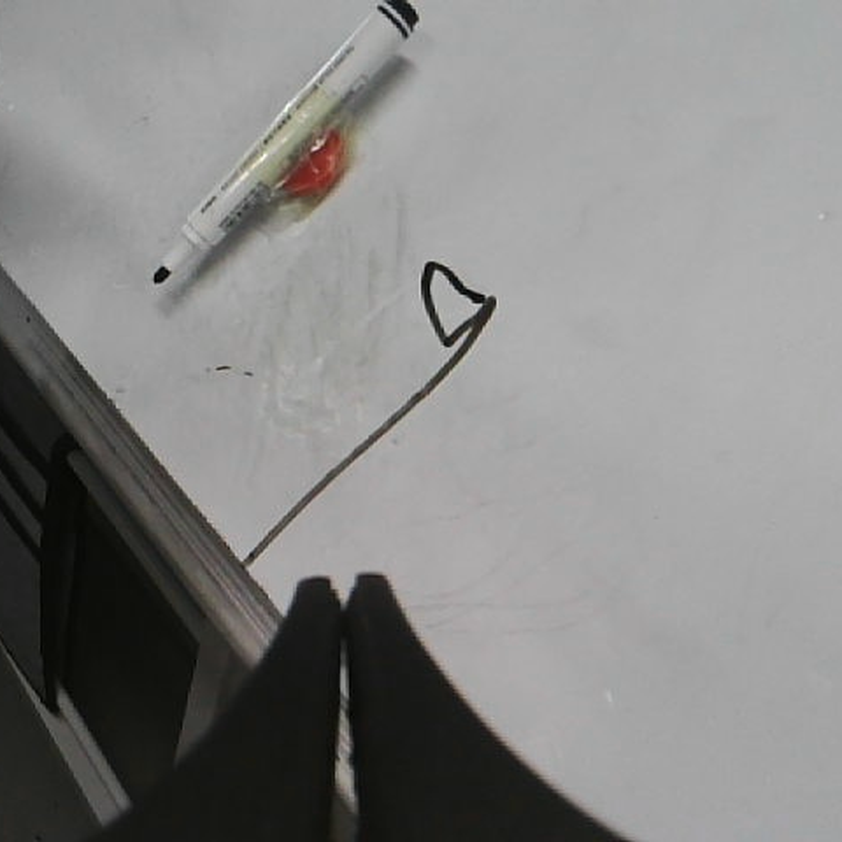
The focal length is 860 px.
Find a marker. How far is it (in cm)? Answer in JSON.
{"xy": [302, 121], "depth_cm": 32.0}
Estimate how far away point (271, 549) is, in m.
0.297
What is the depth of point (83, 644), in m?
0.609
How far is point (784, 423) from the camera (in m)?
0.242
